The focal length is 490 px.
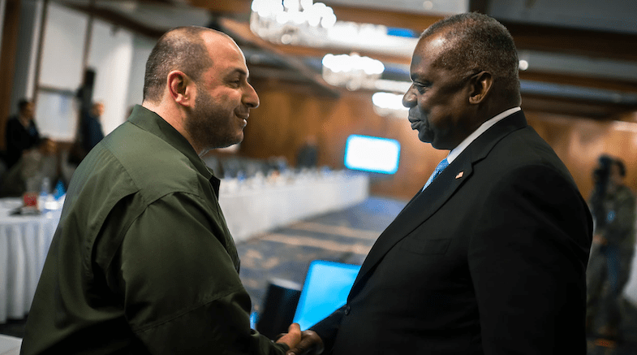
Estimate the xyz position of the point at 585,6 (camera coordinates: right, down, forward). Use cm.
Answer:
(346, -222, 635)

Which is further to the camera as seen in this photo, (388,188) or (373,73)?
(388,188)

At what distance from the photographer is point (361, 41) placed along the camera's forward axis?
10495mm

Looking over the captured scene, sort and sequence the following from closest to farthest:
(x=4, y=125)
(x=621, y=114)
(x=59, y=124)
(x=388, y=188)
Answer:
1. (x=4, y=125)
2. (x=59, y=124)
3. (x=621, y=114)
4. (x=388, y=188)

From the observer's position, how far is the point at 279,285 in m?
2.16

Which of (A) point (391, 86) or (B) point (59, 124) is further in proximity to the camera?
(A) point (391, 86)

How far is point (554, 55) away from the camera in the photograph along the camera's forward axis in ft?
31.1

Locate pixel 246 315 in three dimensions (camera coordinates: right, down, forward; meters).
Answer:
(-0.15, 0.29, 1.03)

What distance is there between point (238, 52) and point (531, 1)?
20.1 feet

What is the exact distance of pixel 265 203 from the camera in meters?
7.53

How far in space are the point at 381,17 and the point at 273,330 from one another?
21.1ft

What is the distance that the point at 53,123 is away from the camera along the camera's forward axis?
387 inches

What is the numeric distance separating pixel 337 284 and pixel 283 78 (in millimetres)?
15700

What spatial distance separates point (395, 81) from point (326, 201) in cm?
530

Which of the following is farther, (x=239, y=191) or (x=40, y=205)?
(x=239, y=191)

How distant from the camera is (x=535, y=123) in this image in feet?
56.4

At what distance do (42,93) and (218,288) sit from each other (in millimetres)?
9991

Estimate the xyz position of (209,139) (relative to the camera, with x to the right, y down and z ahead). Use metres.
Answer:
(-0.28, -0.10, 1.27)

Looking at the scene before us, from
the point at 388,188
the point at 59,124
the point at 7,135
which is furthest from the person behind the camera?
the point at 388,188

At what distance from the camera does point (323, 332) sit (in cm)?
132

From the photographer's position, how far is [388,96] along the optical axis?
46.4 ft

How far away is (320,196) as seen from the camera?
35.3 ft

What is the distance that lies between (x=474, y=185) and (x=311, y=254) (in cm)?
562
